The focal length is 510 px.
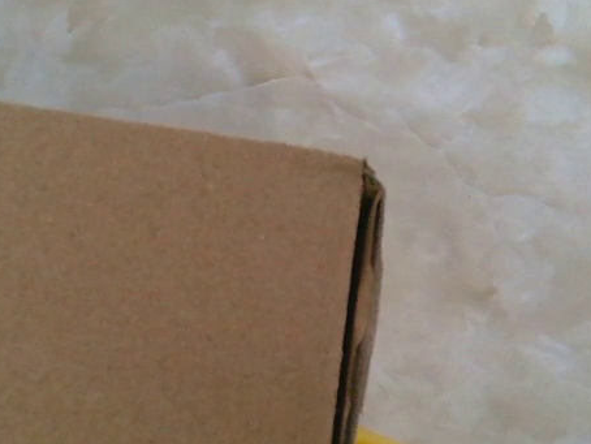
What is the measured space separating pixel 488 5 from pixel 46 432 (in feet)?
0.925

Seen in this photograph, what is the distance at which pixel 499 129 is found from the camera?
0.781 feet

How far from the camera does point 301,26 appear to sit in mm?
261

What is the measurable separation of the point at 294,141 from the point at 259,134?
0.64 inches

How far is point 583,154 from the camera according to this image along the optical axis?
234 millimetres

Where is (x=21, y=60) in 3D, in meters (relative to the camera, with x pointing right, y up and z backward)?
(-0.132, 0.078, -0.252)

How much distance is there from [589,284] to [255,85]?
171 millimetres

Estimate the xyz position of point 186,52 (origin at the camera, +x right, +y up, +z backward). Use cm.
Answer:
(-5.3, 8.1, -25.4)

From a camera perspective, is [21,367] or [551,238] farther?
[551,238]

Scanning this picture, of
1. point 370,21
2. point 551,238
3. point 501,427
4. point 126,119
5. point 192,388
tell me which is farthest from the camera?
point 370,21

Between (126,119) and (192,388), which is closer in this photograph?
(192,388)

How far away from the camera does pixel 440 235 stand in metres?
0.217

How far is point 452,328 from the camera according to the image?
0.662 ft

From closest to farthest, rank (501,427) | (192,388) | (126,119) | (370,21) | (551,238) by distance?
(192,388)
(501,427)
(551,238)
(126,119)
(370,21)

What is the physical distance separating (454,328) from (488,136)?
0.092 meters

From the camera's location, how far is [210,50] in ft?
0.835

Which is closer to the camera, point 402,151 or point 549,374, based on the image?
point 549,374

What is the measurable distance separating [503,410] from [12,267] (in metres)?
0.187

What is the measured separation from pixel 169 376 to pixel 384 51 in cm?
23.4

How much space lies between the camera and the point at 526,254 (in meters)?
0.214

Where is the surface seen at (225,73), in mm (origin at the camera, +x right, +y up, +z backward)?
(-33, 70, -249)

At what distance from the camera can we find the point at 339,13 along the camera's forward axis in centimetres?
26.4

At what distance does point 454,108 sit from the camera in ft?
0.796
